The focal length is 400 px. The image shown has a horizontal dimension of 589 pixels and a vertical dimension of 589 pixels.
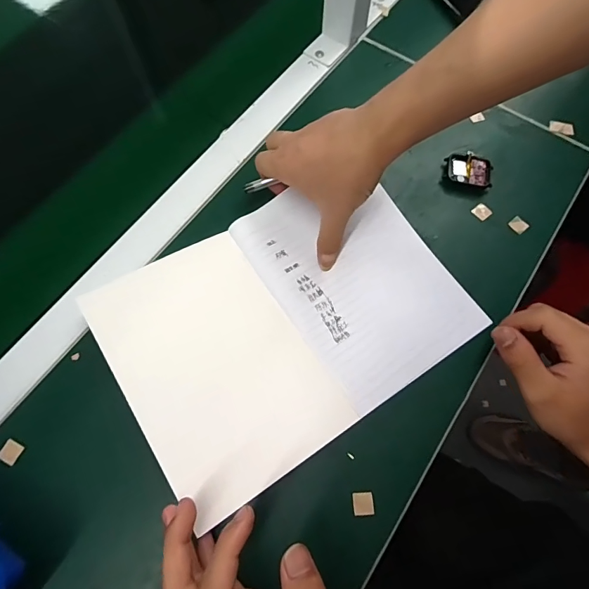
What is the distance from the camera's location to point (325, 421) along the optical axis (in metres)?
0.333

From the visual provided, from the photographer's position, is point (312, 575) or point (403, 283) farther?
point (403, 283)

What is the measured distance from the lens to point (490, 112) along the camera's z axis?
0.457m

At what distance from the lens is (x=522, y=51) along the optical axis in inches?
8.32

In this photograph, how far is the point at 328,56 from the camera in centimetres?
47.5

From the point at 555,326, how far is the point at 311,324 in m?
0.190

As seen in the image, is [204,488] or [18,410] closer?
[204,488]

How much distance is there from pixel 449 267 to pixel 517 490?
824 mm

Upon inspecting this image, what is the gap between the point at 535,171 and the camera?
42.1 cm

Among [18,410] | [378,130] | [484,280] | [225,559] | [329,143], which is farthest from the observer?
[484,280]

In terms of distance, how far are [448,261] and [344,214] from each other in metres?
0.121

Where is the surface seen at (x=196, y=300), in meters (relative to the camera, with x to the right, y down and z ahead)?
(-0.096, 0.006, 0.395)

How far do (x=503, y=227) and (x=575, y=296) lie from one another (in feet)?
1.815

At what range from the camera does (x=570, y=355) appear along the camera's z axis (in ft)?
1.001

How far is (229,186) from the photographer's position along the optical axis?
0.421m

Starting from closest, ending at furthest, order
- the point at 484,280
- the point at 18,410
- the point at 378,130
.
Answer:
the point at 378,130
the point at 18,410
the point at 484,280

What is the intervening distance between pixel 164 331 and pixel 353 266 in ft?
0.602

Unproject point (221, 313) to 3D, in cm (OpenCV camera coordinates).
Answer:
(-7.0, 1.8, 39.1)

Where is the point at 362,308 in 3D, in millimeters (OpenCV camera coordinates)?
(62, 13, 367)

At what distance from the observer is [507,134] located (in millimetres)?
438

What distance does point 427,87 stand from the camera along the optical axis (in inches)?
9.63

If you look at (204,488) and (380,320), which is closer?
(204,488)

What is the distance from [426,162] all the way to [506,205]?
0.302 ft
